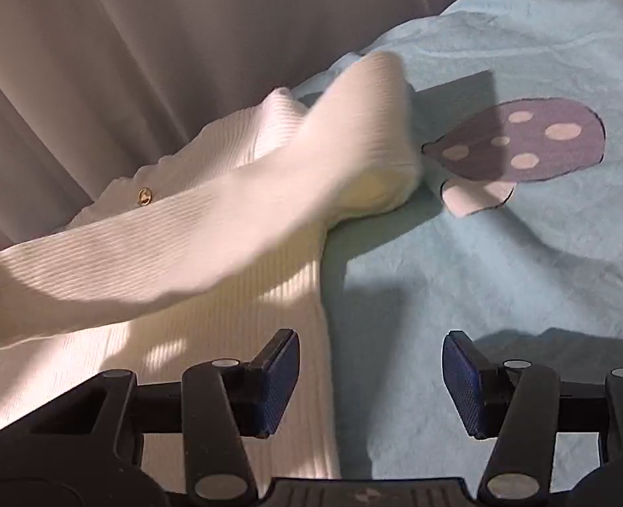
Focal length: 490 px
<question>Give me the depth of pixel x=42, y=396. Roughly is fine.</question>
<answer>The camera is 12in from pixel x=42, y=396.</answer>
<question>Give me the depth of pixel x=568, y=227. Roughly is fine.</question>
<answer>The camera is 7in from pixel x=568, y=227.</answer>
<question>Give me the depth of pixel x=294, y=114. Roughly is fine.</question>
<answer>The camera is 13in from pixel x=294, y=114.</answer>
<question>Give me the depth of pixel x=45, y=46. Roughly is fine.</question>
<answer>The camera is 18in from pixel x=45, y=46.</answer>
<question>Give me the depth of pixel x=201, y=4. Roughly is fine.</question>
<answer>The camera is 18in from pixel x=201, y=4.</answer>
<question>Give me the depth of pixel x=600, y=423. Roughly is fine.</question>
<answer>The camera is 3in from pixel x=600, y=423.</answer>
